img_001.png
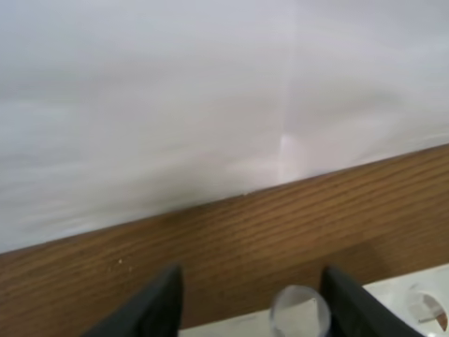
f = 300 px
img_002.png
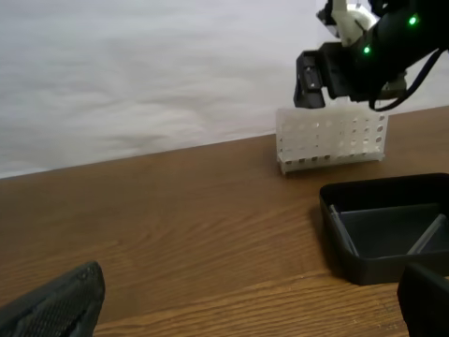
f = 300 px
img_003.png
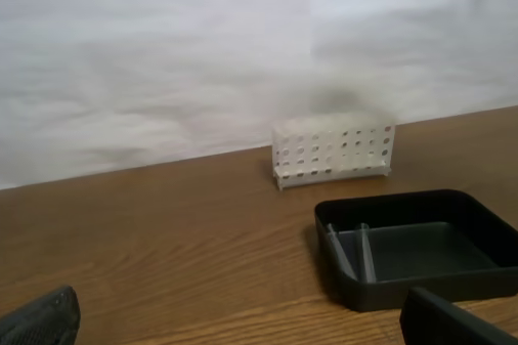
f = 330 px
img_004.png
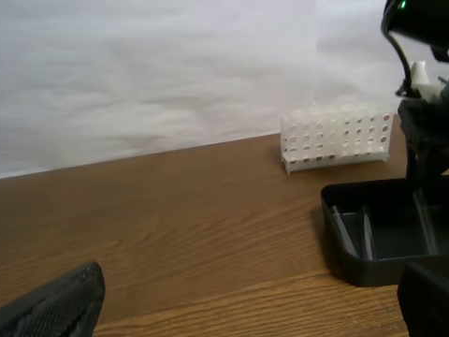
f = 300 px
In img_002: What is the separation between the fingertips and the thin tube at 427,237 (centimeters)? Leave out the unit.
33.8
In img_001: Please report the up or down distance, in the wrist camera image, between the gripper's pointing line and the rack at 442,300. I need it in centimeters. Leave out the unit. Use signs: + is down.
3.0
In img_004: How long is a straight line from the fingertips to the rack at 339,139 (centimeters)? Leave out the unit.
43.2
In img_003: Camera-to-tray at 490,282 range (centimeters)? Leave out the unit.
29.3
